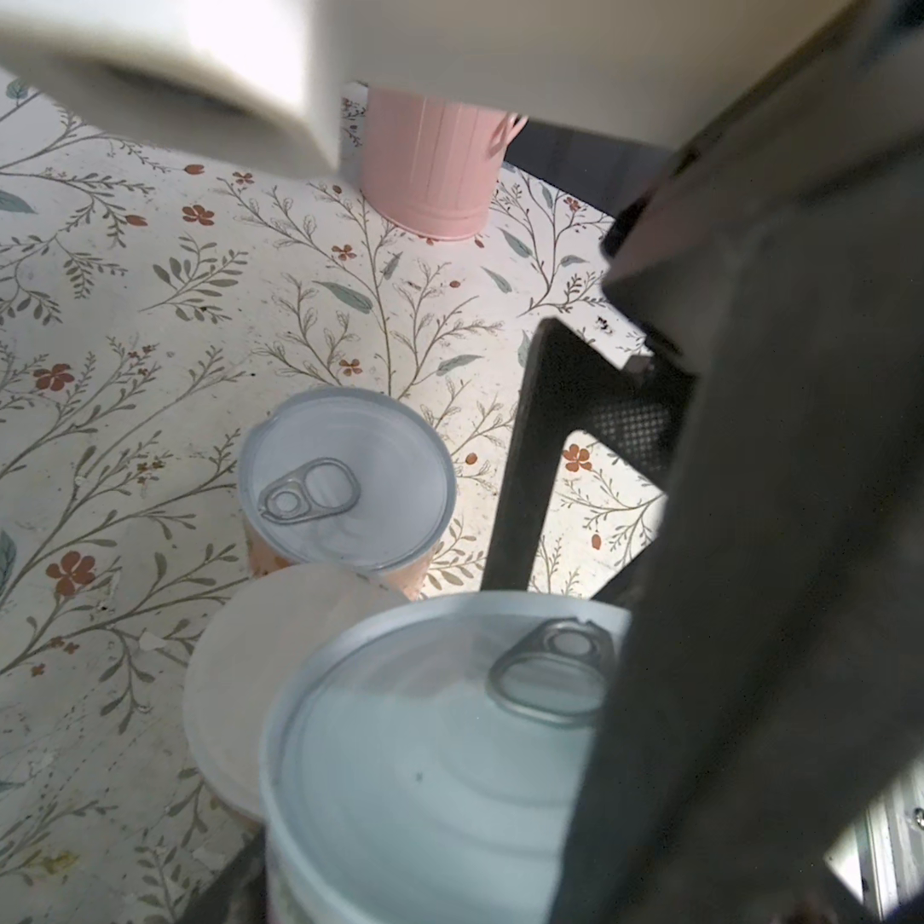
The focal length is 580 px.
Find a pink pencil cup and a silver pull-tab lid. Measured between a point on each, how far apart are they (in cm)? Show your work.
Pink pencil cup: pixel (436, 147), depth ≈ 34.1 cm
Silver pull-tab lid: pixel (288, 502), depth ≈ 19.3 cm
Difference across the image ≈ 20.1 cm
Depth difference = 34.1 - 19.3 = 14.8 cm
Total distance = √(difference across the image² + depth difference²) = √(20.1² + 14.8²) = 25.0 cm
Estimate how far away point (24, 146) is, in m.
0.307
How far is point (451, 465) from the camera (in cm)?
22.2
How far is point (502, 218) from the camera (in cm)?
42.7
